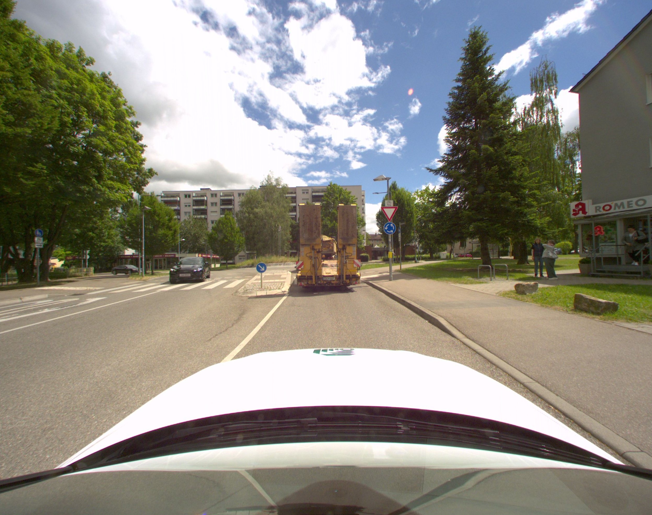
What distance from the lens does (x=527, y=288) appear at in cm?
746

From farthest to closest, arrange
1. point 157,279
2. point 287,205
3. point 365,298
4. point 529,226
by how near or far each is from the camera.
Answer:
point 287,205 → point 157,279 → point 529,226 → point 365,298

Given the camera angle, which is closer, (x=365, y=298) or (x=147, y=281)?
(x=365, y=298)

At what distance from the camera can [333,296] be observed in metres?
9.19

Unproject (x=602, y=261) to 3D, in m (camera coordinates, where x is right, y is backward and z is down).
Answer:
(12.32, -11.03, 0.15)

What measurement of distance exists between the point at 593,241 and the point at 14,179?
91.4 ft

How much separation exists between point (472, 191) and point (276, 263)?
2199cm

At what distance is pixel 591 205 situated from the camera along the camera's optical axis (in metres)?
12.4

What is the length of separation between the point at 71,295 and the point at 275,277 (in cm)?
954

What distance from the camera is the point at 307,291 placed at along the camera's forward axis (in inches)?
411

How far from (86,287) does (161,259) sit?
48952 mm

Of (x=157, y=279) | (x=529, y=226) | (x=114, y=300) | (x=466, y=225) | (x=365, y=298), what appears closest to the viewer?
(x=365, y=298)

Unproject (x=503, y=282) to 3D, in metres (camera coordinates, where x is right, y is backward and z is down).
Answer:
(7.23, -10.19, 1.01)

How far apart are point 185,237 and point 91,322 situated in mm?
70230

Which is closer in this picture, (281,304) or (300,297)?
(281,304)

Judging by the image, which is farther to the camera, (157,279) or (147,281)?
(157,279)

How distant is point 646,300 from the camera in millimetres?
5809

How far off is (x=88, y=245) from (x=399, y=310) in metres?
35.4

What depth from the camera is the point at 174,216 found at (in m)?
24.0

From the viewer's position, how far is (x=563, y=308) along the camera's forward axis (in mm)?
5615

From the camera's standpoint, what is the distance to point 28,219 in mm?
17996

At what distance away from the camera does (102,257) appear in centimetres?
5074

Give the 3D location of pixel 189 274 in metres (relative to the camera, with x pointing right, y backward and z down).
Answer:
(-8.26, -15.45, 0.99)
